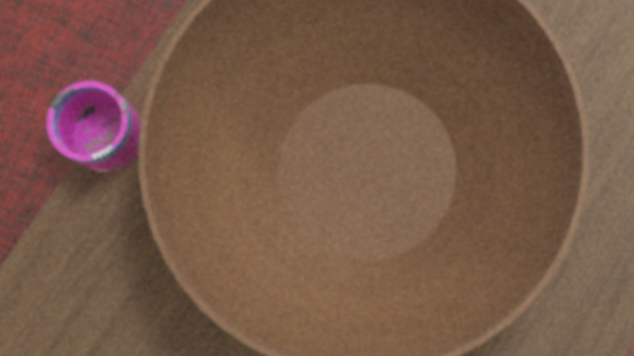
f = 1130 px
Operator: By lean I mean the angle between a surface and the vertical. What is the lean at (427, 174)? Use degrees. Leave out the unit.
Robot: 90
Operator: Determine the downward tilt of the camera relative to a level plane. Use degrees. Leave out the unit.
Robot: 81
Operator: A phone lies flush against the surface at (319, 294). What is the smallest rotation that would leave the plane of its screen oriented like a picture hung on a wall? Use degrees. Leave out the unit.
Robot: 47
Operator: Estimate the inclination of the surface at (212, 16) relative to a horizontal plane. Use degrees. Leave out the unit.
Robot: 78
